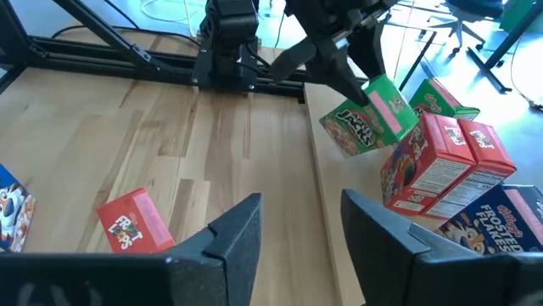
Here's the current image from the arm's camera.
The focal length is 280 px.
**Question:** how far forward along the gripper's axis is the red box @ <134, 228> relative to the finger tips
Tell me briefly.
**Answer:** Roughly 9.7 cm ahead of the tips.

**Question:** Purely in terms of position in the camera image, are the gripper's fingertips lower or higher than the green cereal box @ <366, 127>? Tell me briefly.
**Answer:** The gripper's fingertips are lower in the camera image.

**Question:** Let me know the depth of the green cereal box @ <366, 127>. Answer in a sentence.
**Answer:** I'd say 34.3 cm.

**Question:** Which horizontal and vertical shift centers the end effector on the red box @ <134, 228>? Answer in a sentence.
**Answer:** Move 13.0 cm to the left and 8.4 cm down.

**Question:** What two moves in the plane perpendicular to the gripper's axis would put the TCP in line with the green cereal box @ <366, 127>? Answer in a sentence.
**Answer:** In the gripper's own frame, pointing the fingers straight at the green cereal box @ <366, 127> calls for a shift of 10.1 cm to the right and 3.6 cm down.

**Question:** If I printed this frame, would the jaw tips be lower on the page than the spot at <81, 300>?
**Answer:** No.

